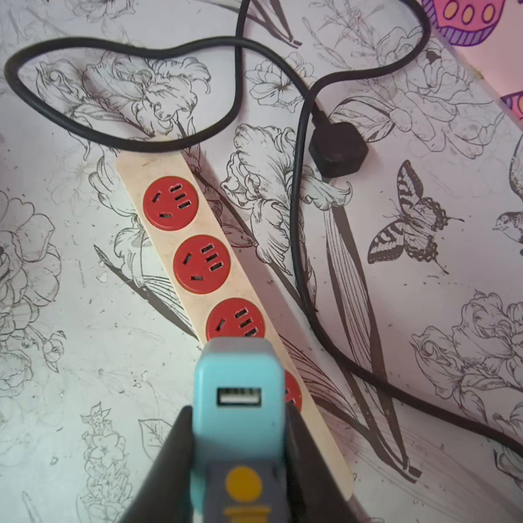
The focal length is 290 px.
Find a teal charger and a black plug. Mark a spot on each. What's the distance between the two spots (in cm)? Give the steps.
Teal charger: at (240, 375), depth ≈ 8.1 cm
Black plug: at (336, 146), depth ≈ 21.4 cm
Difference across the image ≈ 12.7 cm
Depth difference = 21.4 − 8.1 = 13.3 cm
Straight-line distance = √(difference across the image² + depth difference²) = √(12.7² + 13.3²) = 18.4 cm
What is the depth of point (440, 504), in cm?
20.2
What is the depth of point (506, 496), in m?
0.21
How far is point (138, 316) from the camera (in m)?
0.21
